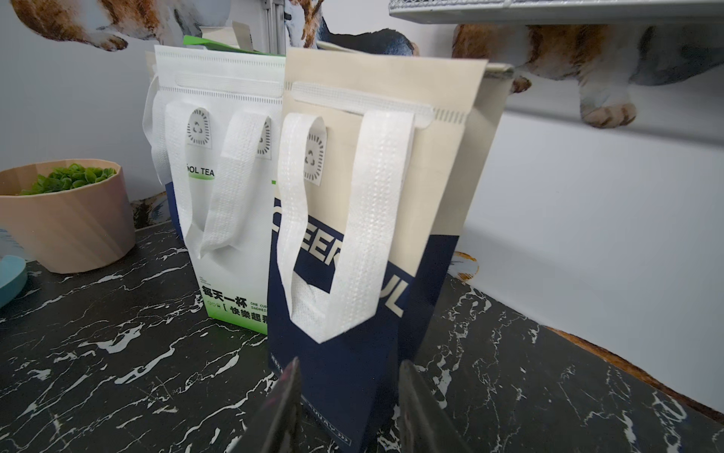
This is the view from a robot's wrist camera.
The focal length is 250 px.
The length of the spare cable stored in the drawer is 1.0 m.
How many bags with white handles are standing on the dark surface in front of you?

Two bags

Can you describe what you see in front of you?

Two carrier bags with white handles stand on a dark marble-patterned surface, with a pinkish pot of green leaves to the left and cat pictures on the wall behind.

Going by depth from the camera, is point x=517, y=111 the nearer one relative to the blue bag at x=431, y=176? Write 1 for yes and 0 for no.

0

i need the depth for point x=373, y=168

11.9 centimetres

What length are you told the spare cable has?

1.0 m

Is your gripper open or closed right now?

Your gripper is open.

